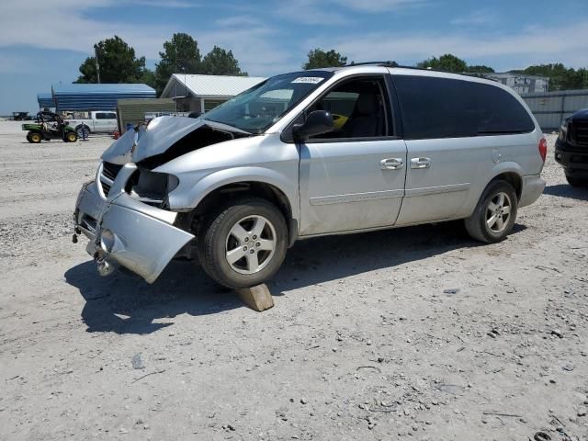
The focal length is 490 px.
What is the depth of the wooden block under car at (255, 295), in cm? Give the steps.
Endpoints: (243, 302), (271, 295)
Real size ≈ 23.6 cm
Size in pixels = √((271 − 243)² + (302 − 295)²) = 29 px
Depth = focal length × real size / size in pixels = 490 × 23.6 / 29 = 398.8 cm
